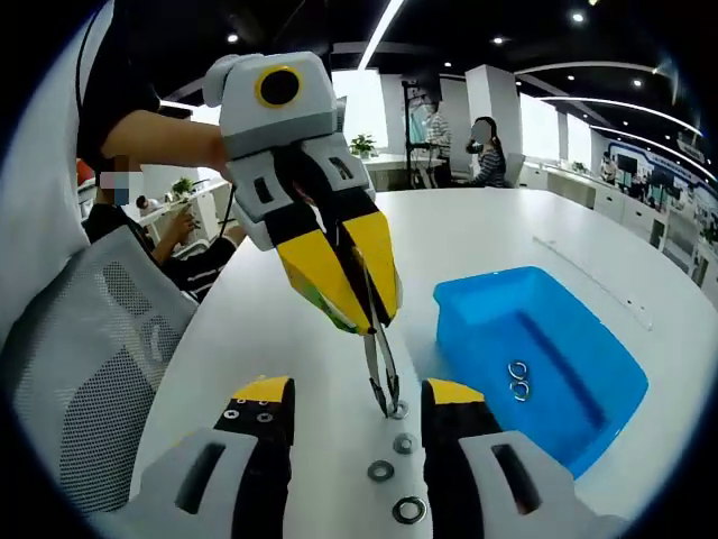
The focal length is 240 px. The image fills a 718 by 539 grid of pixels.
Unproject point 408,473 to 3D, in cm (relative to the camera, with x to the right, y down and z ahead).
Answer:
(2.9, 11.8, 10.2)

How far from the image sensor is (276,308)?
25.7 cm

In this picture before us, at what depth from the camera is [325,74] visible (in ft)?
0.35

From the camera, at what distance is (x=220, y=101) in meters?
0.10

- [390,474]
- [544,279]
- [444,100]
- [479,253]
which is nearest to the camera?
[390,474]

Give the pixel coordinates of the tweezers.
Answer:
(388,367)

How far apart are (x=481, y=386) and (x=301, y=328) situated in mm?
171

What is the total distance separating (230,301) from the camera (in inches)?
10.81

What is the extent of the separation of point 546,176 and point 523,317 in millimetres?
3024

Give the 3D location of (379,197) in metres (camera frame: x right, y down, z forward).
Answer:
(0.059, -0.231, 0.682)

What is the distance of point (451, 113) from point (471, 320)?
4857 mm

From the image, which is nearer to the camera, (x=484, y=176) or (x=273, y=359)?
(x=273, y=359)

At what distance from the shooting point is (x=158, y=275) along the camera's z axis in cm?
22.4

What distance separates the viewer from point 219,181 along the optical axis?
384.9 cm

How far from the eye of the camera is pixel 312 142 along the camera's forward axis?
0.14m

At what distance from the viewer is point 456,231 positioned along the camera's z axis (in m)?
0.41

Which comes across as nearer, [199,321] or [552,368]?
[552,368]

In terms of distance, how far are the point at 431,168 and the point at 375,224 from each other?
236.2 cm
